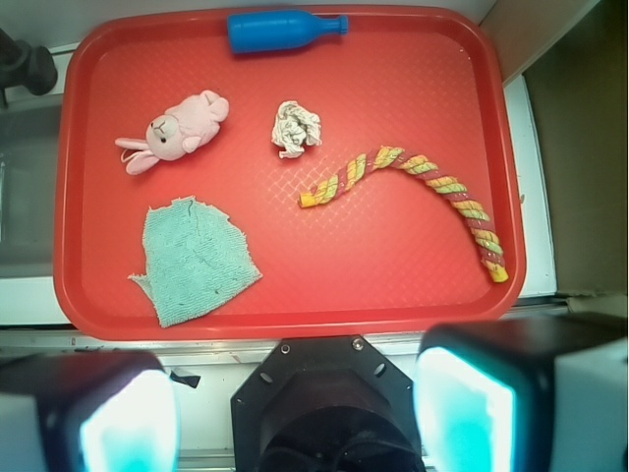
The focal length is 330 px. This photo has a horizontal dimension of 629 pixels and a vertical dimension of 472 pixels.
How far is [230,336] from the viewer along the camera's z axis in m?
0.281

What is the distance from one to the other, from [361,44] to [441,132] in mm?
122

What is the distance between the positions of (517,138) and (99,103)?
0.436 m

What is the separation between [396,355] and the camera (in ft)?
0.995

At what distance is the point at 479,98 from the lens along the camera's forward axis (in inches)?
12.69

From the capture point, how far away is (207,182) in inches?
12.15

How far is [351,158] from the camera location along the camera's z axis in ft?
1.030

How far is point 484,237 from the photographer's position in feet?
0.989

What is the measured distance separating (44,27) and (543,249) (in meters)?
0.573

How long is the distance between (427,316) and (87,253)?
0.321 meters

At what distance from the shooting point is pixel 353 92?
0.319m

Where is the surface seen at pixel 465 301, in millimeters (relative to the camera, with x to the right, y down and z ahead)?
(159, 58, 305)

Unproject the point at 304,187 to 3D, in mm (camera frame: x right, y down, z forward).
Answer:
(5, -51, 311)

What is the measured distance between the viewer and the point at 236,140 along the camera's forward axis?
0.312 meters

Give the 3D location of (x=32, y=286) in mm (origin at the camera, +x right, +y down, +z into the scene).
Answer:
(-266, 46, 305)

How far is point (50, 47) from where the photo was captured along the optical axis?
324mm

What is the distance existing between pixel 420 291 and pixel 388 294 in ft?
0.101

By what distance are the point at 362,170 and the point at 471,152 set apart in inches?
4.58
